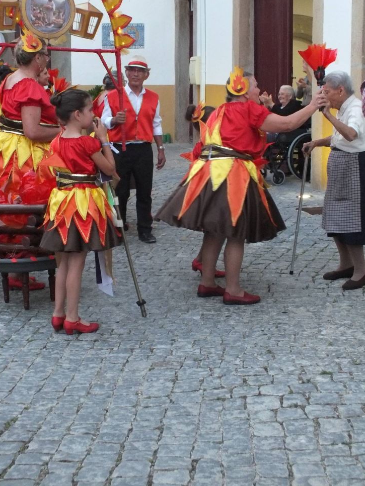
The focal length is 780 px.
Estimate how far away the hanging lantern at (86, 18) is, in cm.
607.4
